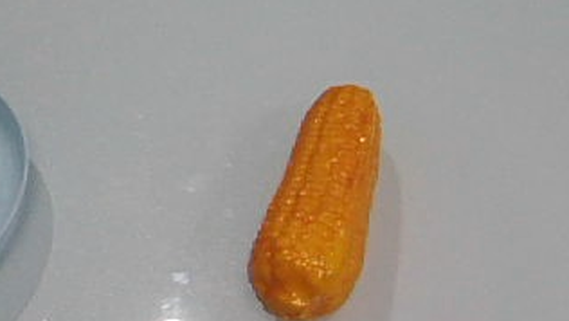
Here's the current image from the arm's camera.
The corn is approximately 4 centimetres in width.
